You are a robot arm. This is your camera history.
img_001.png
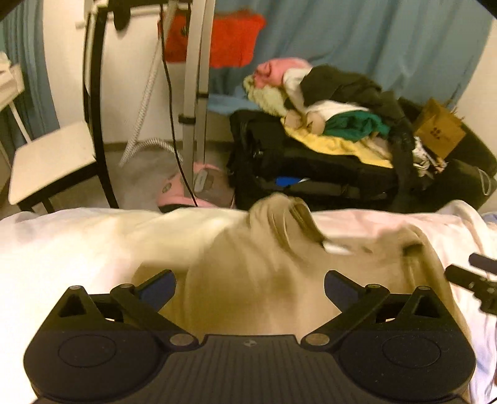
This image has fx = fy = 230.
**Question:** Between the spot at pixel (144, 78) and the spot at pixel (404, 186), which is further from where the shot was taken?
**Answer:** The spot at pixel (144, 78).

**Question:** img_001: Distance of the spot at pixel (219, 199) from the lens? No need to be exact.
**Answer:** Approximately 787 mm.

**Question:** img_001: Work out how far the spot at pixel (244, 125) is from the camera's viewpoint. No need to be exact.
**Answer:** Approximately 667 mm.

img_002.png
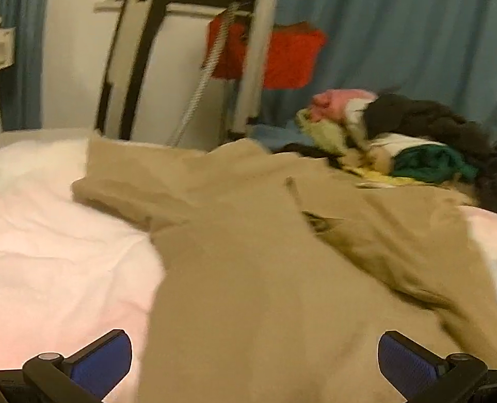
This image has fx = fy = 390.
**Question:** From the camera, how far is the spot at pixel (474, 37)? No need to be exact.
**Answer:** Approximately 1254 mm.

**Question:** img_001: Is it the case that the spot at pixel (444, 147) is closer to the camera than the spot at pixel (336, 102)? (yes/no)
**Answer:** No.

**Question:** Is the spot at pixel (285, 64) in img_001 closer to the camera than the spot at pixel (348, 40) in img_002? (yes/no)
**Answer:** Yes.

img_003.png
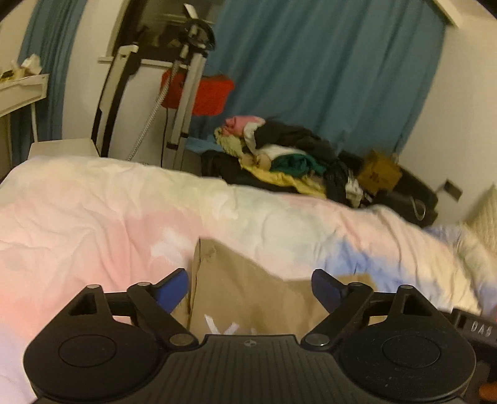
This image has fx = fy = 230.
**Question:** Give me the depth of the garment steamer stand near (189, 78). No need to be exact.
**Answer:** Approximately 721 mm.

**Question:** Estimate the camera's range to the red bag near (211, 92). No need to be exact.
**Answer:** Approximately 918 mm.

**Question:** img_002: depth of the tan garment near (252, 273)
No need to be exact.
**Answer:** Approximately 321 mm.

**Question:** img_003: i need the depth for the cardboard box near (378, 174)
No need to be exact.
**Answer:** Approximately 1435 mm.

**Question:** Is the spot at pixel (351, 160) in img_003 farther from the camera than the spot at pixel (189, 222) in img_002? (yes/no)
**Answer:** Yes.

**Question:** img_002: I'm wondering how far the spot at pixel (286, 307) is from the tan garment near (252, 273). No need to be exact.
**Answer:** Approximately 45 mm.

